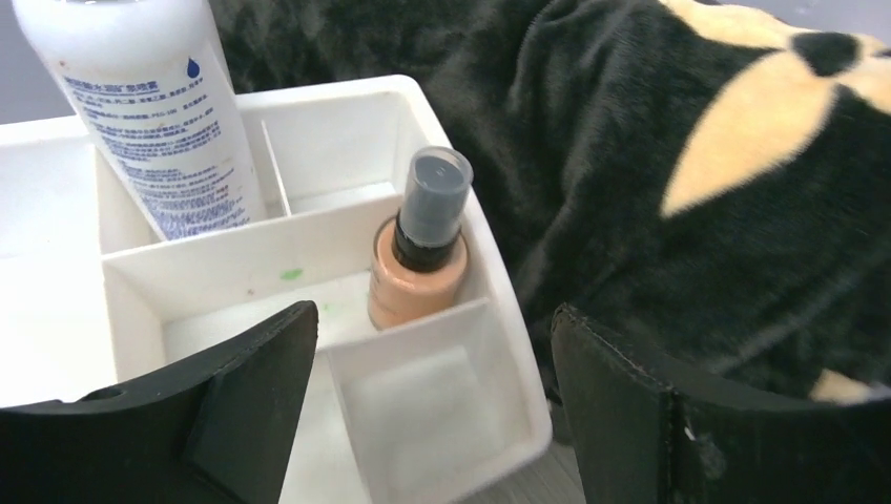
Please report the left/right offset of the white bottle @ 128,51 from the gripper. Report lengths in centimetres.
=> Just about 7.5 centimetres left.
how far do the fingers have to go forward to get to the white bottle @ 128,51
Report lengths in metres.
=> 0.030 metres more.
